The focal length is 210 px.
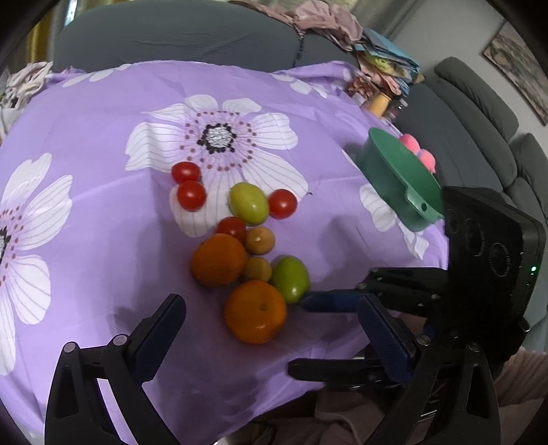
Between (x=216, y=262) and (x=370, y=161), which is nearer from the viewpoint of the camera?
(x=216, y=262)

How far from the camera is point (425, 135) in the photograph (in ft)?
2.106

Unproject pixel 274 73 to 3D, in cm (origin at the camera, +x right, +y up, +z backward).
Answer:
(0.3, 51.8, -53.1)

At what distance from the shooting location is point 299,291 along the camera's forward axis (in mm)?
161

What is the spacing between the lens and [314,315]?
161mm

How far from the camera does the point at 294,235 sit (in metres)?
0.220

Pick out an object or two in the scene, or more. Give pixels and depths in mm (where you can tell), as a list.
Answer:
- purple flowered cloth (103, 113)
- green plastic bowl (397, 178): 241 mm

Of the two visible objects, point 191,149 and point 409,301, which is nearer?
point 409,301

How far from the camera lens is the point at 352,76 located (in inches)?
22.73

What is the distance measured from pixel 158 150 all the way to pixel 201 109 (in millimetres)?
98

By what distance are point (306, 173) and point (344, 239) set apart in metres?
0.099

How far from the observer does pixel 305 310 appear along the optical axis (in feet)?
0.517

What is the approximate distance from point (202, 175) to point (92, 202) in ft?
0.400

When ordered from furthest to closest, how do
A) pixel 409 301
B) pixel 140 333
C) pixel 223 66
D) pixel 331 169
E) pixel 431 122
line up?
pixel 431 122 > pixel 223 66 > pixel 331 169 > pixel 409 301 > pixel 140 333

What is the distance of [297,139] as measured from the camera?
11.43 inches

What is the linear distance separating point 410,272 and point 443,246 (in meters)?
0.363

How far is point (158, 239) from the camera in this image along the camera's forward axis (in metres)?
0.142

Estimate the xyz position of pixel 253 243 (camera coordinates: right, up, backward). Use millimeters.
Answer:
(-17, -8, -180)
